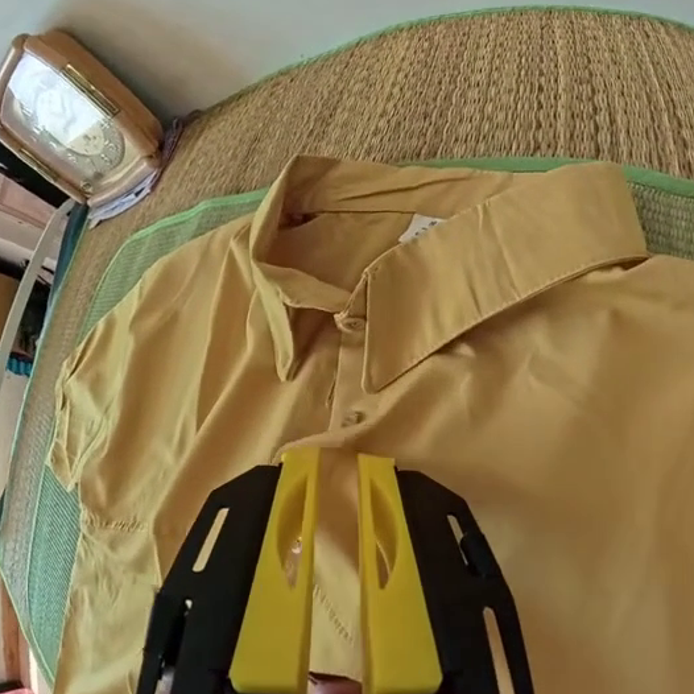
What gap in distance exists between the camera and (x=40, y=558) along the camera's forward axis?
352 mm

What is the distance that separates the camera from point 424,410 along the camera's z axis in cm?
15.6

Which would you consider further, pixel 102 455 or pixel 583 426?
pixel 102 455

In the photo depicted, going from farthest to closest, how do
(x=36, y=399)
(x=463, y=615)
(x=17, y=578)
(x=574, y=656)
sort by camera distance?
(x=36, y=399)
(x=17, y=578)
(x=574, y=656)
(x=463, y=615)

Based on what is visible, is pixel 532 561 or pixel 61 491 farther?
pixel 61 491

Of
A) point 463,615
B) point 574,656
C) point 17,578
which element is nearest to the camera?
point 463,615

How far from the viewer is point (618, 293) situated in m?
0.13

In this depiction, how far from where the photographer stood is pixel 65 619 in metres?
0.26

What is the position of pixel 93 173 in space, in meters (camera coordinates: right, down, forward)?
(-0.448, -0.355, 0.574)

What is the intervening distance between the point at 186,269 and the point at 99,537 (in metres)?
0.26

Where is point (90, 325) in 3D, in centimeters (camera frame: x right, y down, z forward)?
(-35.8, -5.4, 46.0)

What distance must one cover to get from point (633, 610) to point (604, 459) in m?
0.06

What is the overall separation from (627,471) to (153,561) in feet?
0.99

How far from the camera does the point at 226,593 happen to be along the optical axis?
0.06m

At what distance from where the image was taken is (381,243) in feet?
0.71

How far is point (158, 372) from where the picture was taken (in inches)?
11.47

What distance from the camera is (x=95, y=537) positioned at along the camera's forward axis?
0.27 m

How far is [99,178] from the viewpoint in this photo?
22.80 inches

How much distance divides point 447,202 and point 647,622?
0.717 feet

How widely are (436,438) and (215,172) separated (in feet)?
1.25

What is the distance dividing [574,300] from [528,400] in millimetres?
49

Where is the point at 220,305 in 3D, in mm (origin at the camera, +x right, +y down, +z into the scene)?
(-86, -32, 252)

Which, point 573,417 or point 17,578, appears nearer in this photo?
point 573,417
